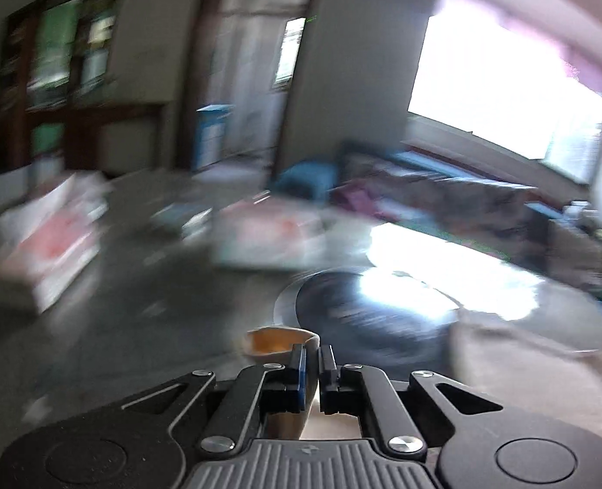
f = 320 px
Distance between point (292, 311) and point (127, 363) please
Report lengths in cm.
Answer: Around 18.2 cm.
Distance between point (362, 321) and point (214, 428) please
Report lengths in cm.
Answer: Around 30.7 cm.
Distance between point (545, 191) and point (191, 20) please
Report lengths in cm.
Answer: Around 326.2 cm.
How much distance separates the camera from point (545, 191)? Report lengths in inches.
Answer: Around 90.8 in.
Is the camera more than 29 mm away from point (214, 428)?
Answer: Yes.
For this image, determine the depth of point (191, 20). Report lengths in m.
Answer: Around 1.845 m.
